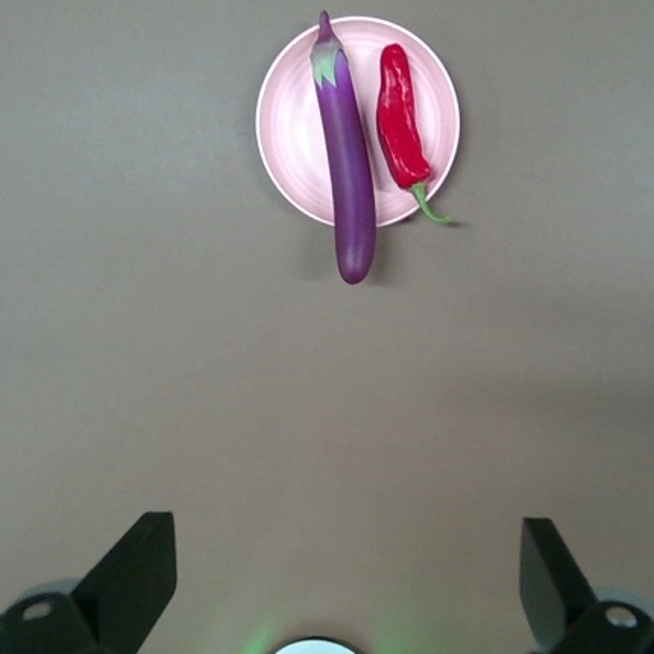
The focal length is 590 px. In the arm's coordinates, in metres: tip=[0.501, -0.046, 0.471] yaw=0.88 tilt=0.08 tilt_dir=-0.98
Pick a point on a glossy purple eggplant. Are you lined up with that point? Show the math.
Glossy purple eggplant: at (352, 185)
Where the gripper would land: (386, 314)
Gap right in the picture ~ -0.028 m
Gap up in the picture ~ 0.130 m
Picture right, in the arm's axes = (cos(yaw), sin(yaw)) = (cos(0.88), sin(0.88)) = (0.637, 0.771)
Picture up, in the arm's axes = (-sin(yaw), cos(yaw)) = (-0.771, 0.637)
Move = gap right * picture right + gap up * picture up = -0.028 * (0.637, 0.771) + 0.130 * (-0.771, 0.637) = (-0.118, 0.061) m
Goal = tip + move = (0.501, -0.046) + (-0.118, 0.061) = (0.383, 0.015) m
Length of the move = sqrt((-0.118)**2 + 0.061**2) = 0.133 m
Lined up (within 0.02 m)? 0.133 >= 0.02, so no
